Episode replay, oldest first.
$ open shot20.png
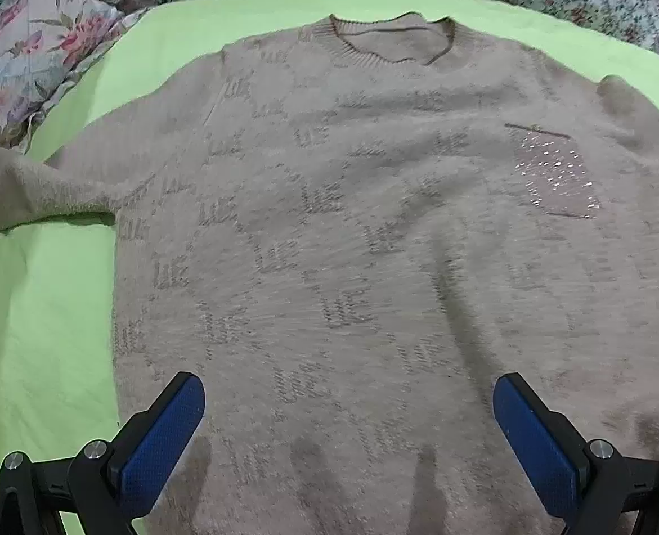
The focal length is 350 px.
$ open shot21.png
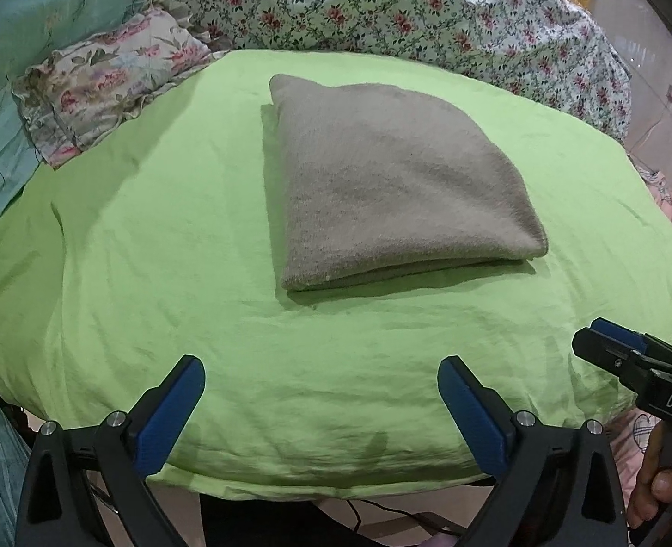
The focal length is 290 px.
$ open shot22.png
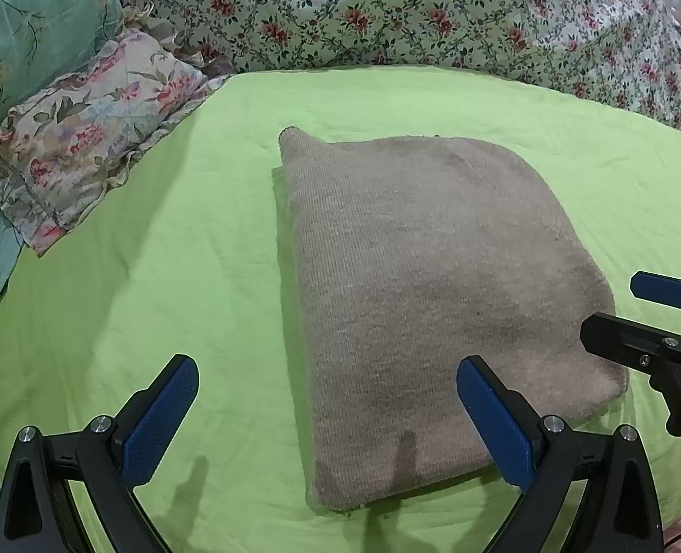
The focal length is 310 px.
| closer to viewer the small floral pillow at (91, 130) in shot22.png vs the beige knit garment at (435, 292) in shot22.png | the beige knit garment |
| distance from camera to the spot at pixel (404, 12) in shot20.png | 34 centimeters |
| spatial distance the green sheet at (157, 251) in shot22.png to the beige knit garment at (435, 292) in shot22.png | 27 centimeters |
